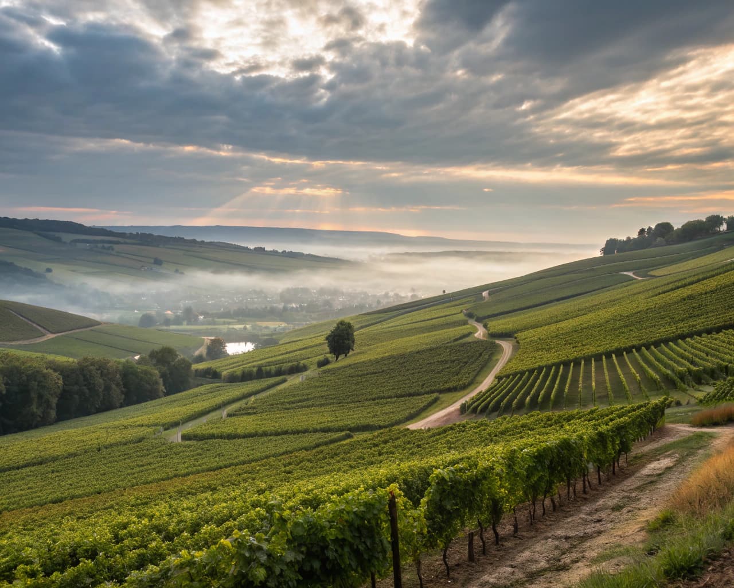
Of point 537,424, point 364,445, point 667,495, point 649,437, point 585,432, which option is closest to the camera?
point 667,495

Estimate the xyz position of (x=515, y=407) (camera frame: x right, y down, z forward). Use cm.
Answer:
(1566, 1192, 5053)

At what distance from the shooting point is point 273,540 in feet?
34.6

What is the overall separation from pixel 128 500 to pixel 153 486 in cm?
494

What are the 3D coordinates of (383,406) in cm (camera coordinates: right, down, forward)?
(233, 1547, 6625)

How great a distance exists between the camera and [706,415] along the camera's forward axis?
105 feet

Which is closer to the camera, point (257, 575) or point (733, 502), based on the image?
point (257, 575)

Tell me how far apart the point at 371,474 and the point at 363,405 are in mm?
45230

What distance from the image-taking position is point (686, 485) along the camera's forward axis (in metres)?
14.8

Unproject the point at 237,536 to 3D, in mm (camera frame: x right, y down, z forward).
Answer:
(-2860, 5358, 10617)

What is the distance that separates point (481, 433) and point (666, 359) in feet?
86.4

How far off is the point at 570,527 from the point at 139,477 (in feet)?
135

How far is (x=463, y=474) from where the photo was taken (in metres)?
15.3

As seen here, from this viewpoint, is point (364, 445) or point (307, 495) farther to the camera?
point (364, 445)

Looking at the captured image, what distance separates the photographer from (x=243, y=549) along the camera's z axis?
32.7 ft

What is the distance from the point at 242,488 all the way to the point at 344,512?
78.8 ft

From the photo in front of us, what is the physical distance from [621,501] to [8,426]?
304 feet

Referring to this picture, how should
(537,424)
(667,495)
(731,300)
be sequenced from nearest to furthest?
(667,495) → (537,424) → (731,300)

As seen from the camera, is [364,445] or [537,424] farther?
[364,445]

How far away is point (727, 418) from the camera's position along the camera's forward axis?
1224 inches

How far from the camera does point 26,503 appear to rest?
38.9 metres

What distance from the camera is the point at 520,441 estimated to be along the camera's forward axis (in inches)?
991

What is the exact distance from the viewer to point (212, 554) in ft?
32.9
